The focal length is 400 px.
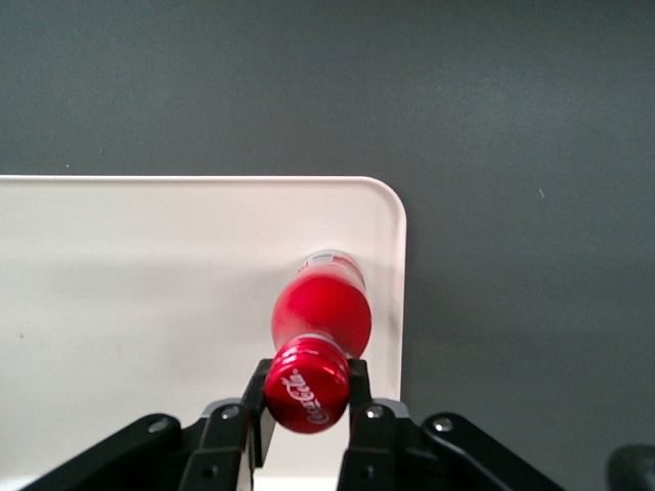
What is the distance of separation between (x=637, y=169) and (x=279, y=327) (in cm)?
30.2

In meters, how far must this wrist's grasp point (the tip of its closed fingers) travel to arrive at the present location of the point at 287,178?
0.174

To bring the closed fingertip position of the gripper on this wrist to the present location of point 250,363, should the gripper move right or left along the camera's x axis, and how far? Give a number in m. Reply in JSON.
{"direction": "left", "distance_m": 0.056}

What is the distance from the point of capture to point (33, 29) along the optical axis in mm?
276

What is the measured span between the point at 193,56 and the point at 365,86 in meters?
0.125

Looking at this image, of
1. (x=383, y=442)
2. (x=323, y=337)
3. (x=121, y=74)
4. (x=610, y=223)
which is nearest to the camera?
(x=383, y=442)

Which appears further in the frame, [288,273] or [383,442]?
[288,273]

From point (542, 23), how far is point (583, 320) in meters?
0.230

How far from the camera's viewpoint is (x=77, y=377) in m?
0.316

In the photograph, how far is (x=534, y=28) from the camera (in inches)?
11.10

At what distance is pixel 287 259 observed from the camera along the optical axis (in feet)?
0.998

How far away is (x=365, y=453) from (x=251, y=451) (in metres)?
0.045

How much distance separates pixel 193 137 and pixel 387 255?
16.9 centimetres

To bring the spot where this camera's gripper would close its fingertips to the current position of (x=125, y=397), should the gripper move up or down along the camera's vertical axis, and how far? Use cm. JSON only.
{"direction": "down", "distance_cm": 7.1}

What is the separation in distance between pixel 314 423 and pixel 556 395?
11.35 inches

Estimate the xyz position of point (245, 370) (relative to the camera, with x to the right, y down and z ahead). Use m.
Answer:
(-0.070, 0.101, 0.318)

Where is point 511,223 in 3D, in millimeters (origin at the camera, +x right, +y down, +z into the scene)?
(138, -17, 303)

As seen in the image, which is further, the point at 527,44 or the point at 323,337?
the point at 527,44

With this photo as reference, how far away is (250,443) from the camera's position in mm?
115

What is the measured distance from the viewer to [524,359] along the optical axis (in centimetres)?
32.0

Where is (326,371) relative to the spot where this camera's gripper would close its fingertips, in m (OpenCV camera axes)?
(0.008, -0.016, -0.037)

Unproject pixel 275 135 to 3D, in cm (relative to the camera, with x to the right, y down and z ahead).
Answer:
(-4.1, -8.2, 29.0)

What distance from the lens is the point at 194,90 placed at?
0.284 meters

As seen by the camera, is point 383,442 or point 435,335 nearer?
point 383,442

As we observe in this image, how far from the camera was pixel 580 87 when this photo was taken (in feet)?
0.947

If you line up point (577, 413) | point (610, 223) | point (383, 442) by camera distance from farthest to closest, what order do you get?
1. point (577, 413)
2. point (610, 223)
3. point (383, 442)

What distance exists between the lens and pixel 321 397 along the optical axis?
0.119 metres
